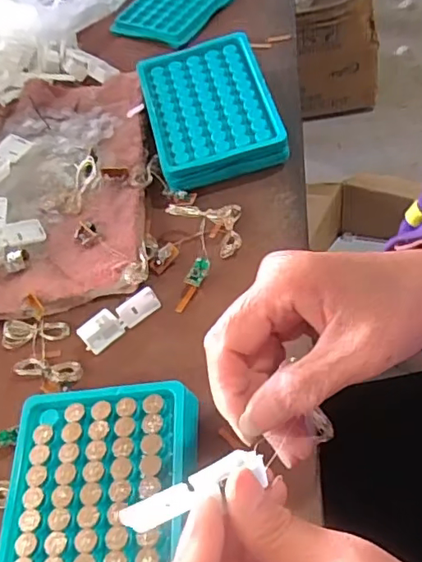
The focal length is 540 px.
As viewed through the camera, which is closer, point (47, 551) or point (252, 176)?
point (47, 551)

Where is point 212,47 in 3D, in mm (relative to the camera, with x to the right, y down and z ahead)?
(3, -194, 478)

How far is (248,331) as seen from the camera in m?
0.212

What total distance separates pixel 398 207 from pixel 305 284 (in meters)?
1.004

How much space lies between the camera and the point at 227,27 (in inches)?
21.33

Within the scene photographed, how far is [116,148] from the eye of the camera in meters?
0.464

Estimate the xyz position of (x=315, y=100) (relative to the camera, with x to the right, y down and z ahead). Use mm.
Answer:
(282, -472, 1474)

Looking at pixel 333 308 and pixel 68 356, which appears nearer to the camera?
pixel 333 308

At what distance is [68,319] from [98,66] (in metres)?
0.267

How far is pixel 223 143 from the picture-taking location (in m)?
0.423

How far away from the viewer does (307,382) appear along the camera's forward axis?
204 mm

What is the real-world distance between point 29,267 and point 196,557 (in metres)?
0.279

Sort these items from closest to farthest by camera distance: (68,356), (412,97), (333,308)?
(333,308), (68,356), (412,97)

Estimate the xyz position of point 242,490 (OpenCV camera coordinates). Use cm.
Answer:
(1.2, 7.7, 19.2)

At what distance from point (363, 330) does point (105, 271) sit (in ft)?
0.745

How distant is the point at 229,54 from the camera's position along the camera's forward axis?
0.473 m

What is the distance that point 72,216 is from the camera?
0.429m

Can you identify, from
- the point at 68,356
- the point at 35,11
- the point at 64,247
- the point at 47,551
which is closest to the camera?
the point at 47,551

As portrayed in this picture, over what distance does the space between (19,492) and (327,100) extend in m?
1.388

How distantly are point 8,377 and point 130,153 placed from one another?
0.201 metres

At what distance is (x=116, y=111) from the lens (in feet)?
1.625

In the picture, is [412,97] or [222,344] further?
[412,97]

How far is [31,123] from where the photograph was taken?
502 millimetres
